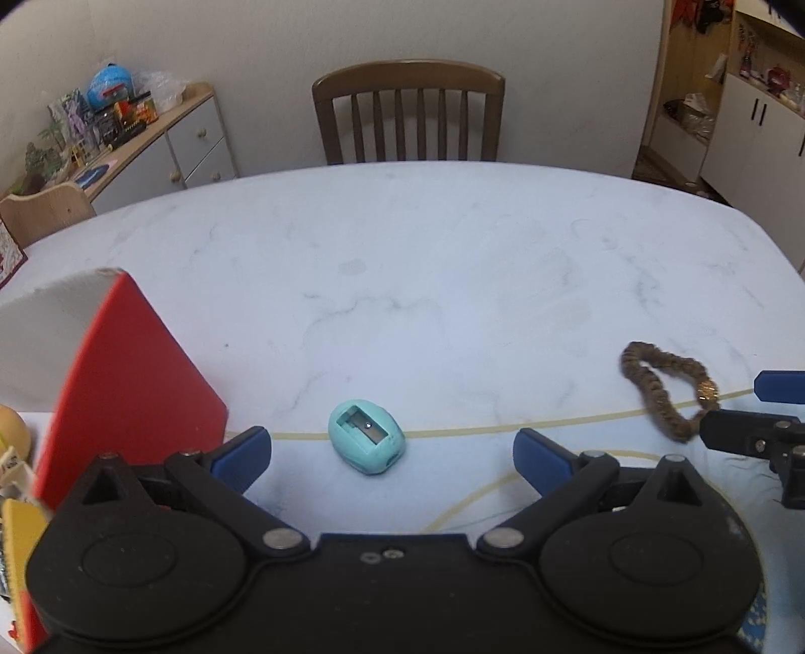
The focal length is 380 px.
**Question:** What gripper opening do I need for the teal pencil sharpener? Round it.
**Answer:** 4cm.

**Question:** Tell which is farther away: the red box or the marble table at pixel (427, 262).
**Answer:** The marble table.

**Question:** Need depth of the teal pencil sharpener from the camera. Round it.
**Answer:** 17cm.

